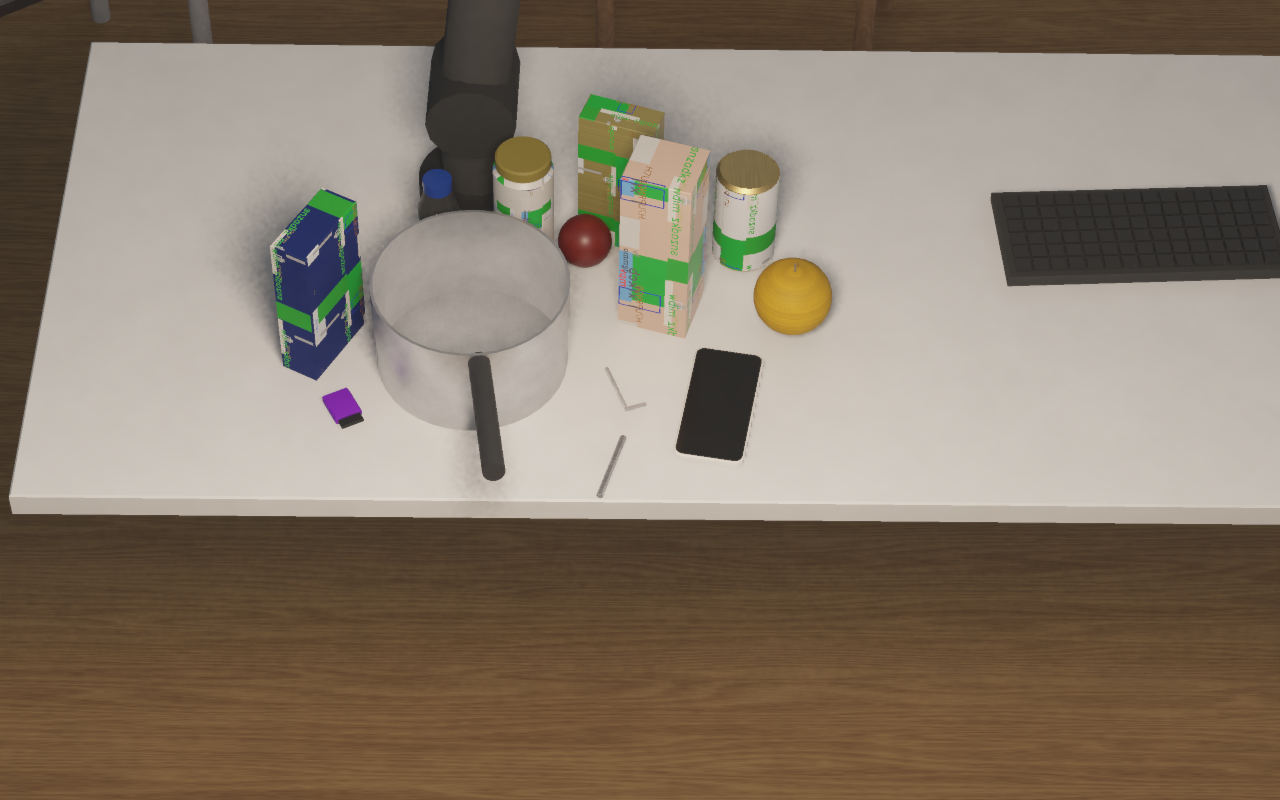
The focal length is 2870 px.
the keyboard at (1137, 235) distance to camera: 3.1 m
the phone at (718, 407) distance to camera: 2.9 m
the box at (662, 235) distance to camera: 2.9 m
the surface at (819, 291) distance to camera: 2.9 m
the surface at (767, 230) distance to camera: 3.0 m
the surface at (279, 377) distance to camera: 2.9 m
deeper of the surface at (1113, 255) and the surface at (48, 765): The surface at (48, 765)
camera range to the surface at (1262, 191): 3.1 m
